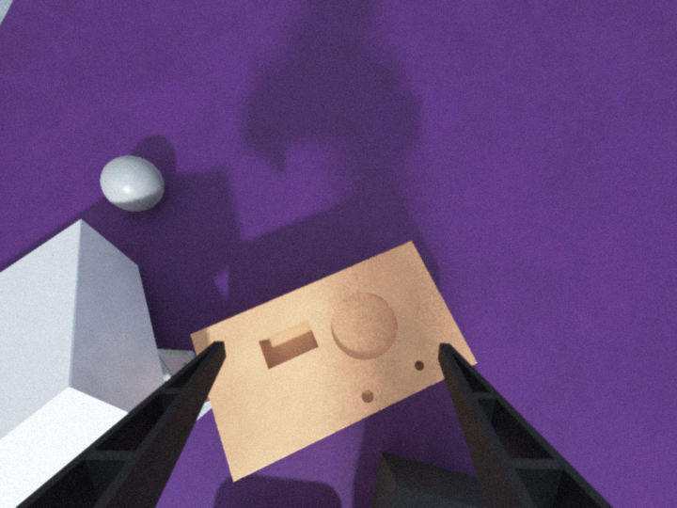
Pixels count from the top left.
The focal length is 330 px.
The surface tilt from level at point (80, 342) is 90 deg.
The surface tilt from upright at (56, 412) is 34 deg.
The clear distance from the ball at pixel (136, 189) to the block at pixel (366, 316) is 112mm.
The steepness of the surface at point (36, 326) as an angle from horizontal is 34 deg.
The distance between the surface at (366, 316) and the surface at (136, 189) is 179mm.
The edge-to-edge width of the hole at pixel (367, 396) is 6mm.
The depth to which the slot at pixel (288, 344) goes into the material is 9mm.
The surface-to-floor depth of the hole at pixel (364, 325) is 3mm.
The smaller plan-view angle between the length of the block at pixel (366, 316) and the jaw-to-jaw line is 24 deg.
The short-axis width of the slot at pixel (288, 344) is 15mm.
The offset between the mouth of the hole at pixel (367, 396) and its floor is 3mm.
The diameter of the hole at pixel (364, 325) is 35mm.
